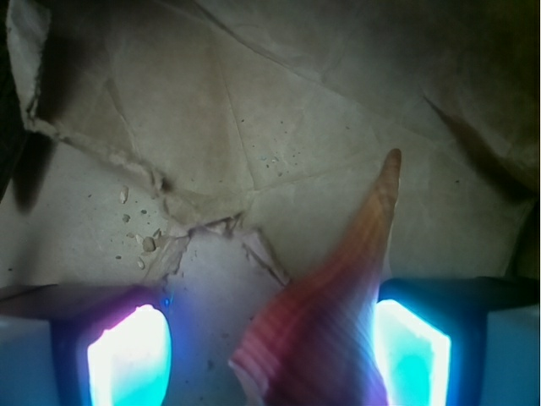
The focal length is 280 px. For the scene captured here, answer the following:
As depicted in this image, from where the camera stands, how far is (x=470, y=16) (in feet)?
0.20

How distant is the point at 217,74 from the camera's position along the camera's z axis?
75mm

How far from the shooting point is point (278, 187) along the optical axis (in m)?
0.07

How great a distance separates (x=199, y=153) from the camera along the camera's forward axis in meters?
0.07

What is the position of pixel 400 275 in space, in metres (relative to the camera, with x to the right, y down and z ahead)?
(0.037, 0.018, 0.071)

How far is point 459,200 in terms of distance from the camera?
0.251 ft

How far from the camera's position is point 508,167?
6.7 centimetres

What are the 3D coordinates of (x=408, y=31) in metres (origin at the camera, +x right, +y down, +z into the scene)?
(0.040, -0.047, 0.070)

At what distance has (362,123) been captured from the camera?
0.08m

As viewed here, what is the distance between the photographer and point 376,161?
77 mm

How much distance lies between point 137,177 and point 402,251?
0.07 metres

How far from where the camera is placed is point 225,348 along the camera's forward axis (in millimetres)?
63

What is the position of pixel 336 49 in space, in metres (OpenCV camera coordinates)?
(0.023, -0.045, 0.078)

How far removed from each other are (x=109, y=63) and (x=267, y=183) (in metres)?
0.05

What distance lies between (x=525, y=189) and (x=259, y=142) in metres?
0.07

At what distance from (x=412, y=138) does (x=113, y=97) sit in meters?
0.08

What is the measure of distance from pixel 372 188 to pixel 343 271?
2.4 cm
